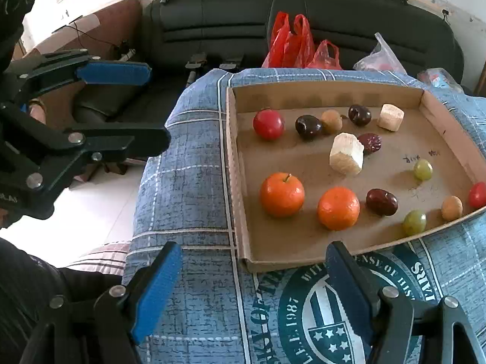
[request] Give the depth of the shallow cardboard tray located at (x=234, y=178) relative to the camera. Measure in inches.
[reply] It's about 6.7 in away.
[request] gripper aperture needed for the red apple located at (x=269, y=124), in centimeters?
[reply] That'd be about 3.1 cm.
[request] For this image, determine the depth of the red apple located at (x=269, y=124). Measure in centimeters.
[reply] 22.4 cm.
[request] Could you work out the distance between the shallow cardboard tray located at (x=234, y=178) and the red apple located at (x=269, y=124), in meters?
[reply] 0.083 m
